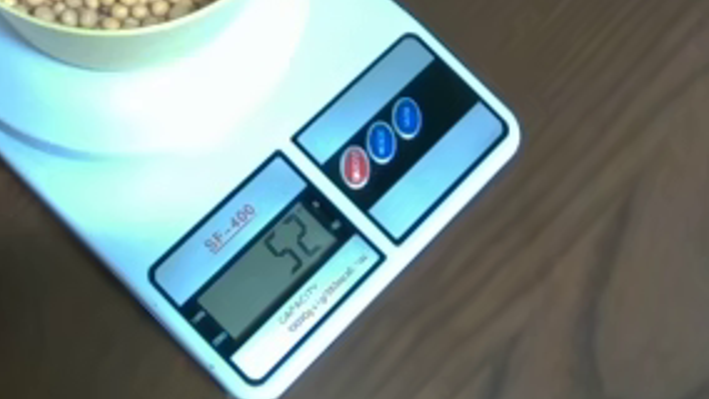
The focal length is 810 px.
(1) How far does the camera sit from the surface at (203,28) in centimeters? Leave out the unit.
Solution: 25.2
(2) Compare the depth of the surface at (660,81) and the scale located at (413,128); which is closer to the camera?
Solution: scale located at (413,128)
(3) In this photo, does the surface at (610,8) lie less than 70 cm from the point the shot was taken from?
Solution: yep
